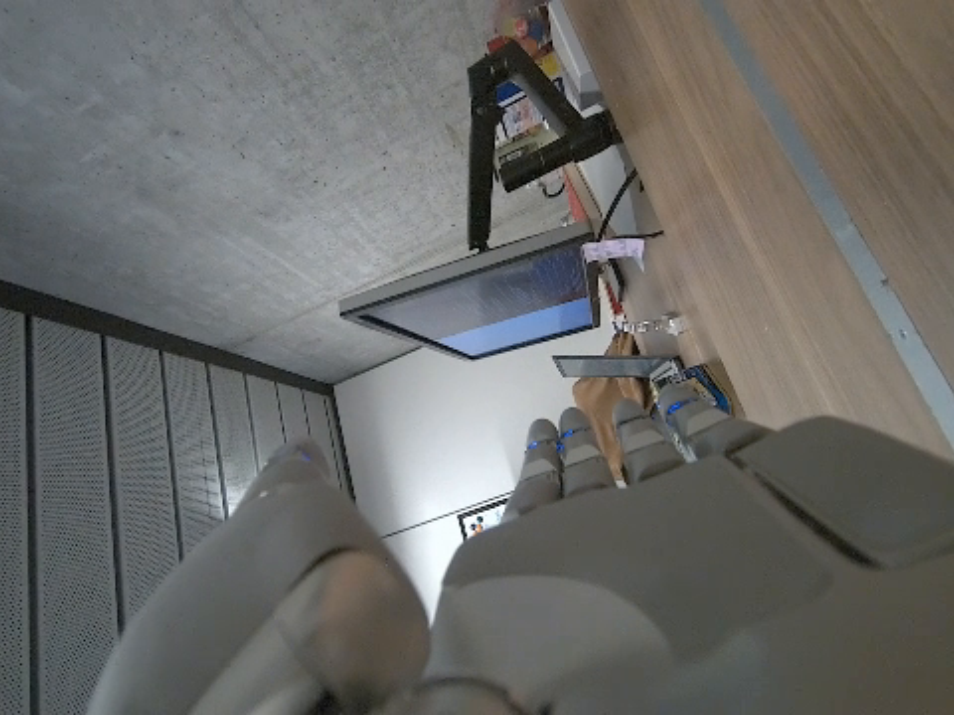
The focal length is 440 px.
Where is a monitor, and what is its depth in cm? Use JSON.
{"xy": [442, 300], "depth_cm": 67.0}
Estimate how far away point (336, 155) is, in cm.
120.3
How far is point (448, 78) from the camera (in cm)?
110.3
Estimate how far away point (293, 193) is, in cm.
127.0
